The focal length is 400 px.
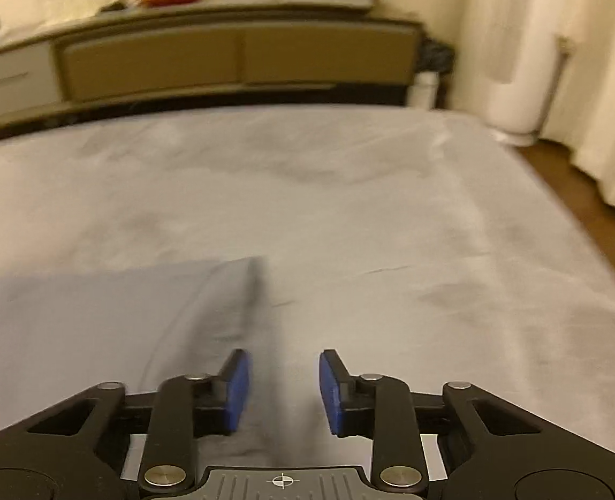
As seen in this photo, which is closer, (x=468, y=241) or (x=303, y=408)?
(x=303, y=408)

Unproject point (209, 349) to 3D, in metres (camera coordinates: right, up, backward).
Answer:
(-0.046, -0.046, -0.178)

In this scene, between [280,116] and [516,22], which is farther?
[516,22]

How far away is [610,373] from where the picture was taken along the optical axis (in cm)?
17.5

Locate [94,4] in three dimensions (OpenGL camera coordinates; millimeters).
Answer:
(-667, 809, -973)

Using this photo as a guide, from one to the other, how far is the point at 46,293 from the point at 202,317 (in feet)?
0.322

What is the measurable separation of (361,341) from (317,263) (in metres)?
0.055

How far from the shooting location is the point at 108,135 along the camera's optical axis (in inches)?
12.83

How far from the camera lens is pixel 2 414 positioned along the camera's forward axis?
0.445 ft

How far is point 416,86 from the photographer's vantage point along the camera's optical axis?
1.311 meters

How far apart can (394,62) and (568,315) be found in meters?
1.153

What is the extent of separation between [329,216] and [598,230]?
122.8 cm

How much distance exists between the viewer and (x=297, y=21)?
3.412ft

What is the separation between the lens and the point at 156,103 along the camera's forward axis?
46.91 inches

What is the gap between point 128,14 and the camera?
3.139ft

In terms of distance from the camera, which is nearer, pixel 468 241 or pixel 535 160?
pixel 468 241

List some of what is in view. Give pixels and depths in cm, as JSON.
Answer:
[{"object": "long low sideboard", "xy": [172, 61], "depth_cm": 105.0}]

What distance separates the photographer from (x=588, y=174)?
1.287 metres
